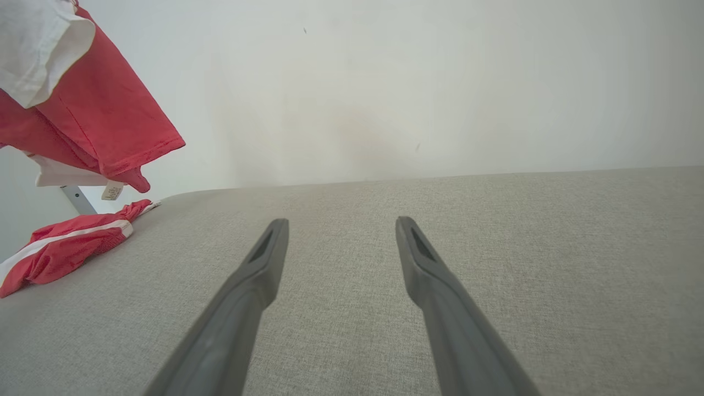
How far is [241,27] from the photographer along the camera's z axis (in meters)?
0.530

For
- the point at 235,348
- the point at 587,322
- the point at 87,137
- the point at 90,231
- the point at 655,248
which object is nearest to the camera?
the point at 235,348

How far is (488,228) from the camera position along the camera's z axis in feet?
0.836

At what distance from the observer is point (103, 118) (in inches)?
13.61

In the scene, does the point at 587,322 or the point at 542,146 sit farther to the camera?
the point at 542,146

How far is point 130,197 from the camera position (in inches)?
35.65

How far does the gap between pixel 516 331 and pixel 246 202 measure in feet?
1.300

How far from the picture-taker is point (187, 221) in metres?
0.412

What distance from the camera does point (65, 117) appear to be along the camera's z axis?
30.8cm

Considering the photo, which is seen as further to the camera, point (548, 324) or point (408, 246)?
point (548, 324)

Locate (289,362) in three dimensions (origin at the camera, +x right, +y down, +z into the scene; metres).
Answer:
(-0.044, 0.098, 0.182)

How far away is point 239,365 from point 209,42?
71.2 cm

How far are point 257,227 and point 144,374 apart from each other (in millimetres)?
185

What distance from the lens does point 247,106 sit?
2.017ft

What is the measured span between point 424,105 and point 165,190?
83.0 cm

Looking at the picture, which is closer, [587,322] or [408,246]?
[408,246]

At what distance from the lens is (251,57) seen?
1.819 feet

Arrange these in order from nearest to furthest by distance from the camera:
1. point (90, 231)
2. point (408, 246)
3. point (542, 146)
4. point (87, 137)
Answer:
point (408, 246), point (87, 137), point (90, 231), point (542, 146)

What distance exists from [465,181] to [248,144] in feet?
1.738

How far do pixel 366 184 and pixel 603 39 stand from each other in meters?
0.410

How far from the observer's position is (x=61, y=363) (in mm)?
225

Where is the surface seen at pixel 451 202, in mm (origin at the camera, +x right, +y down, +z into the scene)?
(114, -20, 313)

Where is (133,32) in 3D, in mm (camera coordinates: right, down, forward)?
(-525, -446, 609)
